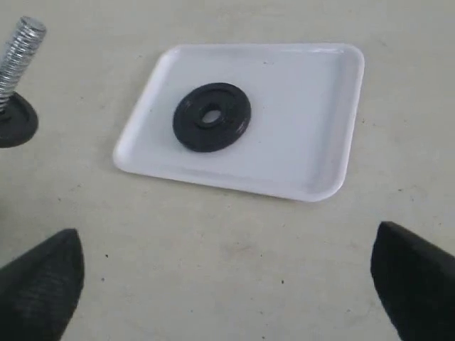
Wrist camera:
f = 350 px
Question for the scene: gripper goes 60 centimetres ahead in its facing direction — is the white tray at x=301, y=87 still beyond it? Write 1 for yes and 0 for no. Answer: 0
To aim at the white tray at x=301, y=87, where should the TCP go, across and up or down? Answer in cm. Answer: right by 8.6, up by 0.9
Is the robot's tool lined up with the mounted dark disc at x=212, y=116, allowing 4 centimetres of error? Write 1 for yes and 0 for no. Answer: 1
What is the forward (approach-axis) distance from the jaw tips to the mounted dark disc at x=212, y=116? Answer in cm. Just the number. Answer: 29.4
